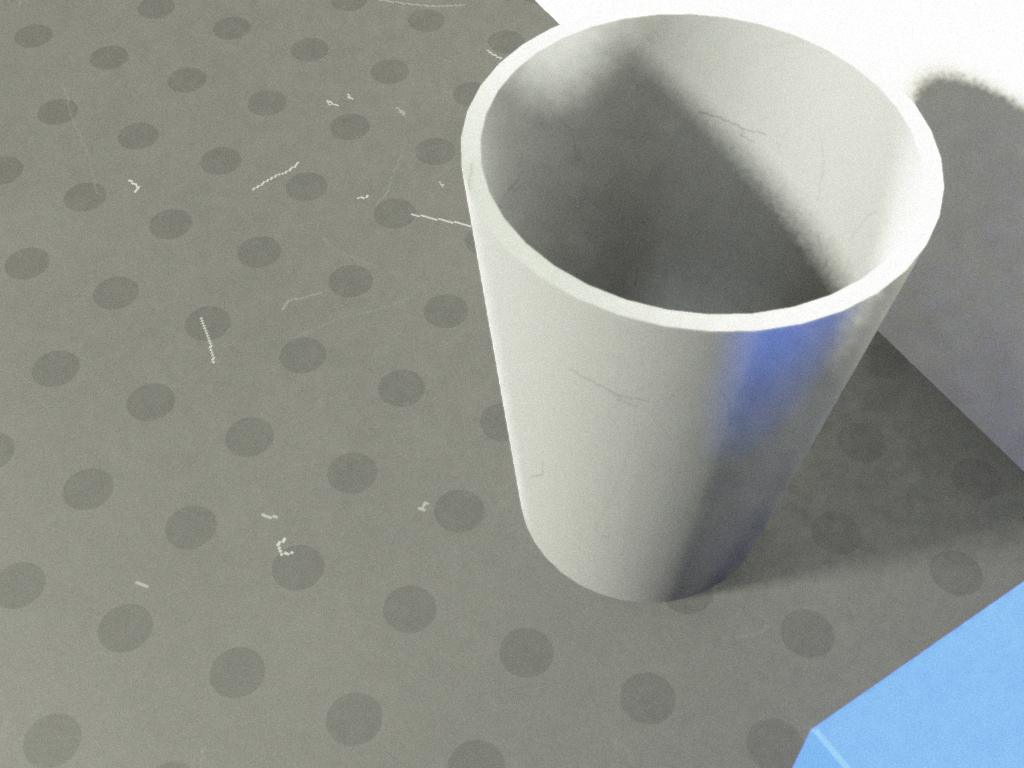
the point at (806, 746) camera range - 21.1 cm
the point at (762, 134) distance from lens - 23.3 cm
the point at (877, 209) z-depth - 21.5 cm
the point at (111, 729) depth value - 24.3 cm
